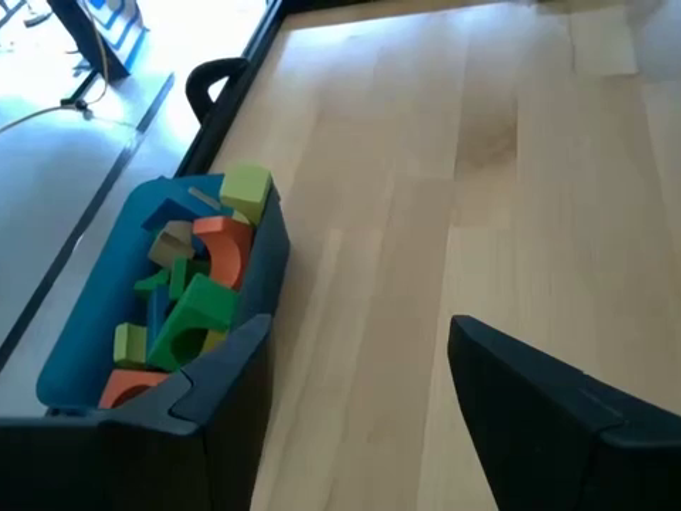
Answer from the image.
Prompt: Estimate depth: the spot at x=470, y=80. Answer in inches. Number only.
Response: 17.8

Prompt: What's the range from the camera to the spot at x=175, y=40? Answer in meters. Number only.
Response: 2.711

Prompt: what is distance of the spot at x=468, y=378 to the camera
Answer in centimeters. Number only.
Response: 9.5

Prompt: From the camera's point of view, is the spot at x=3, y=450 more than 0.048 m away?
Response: no

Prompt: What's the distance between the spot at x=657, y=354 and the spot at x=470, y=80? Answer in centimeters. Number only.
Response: 29.3

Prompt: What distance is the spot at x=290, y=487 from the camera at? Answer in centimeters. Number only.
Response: 27.1

